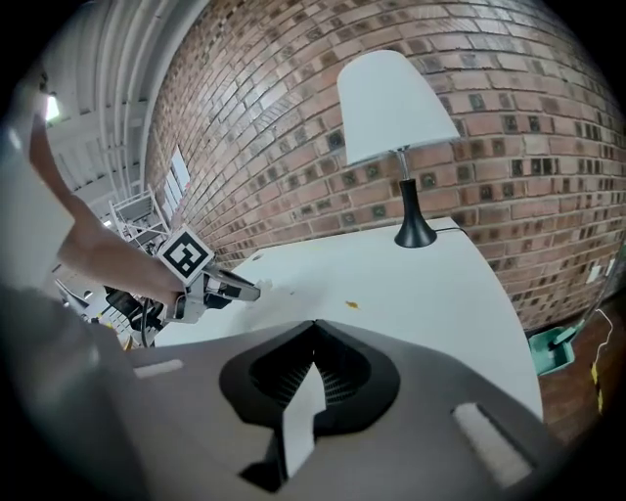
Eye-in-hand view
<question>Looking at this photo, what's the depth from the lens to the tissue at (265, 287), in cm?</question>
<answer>29.0</answer>
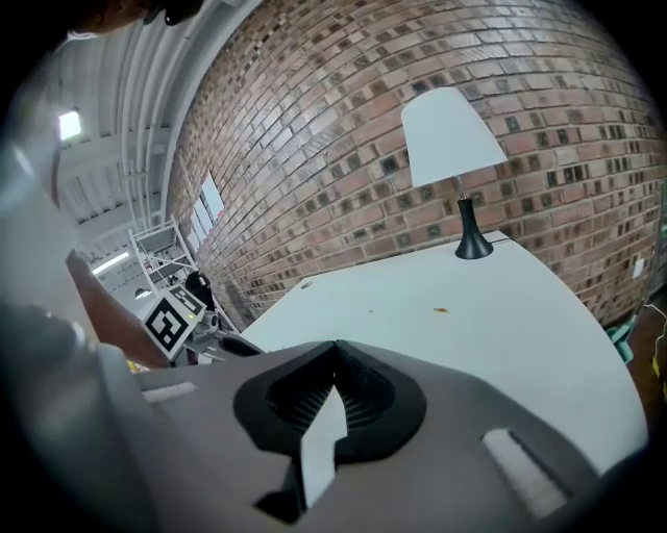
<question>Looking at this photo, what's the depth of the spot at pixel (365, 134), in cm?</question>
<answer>40.4</answer>
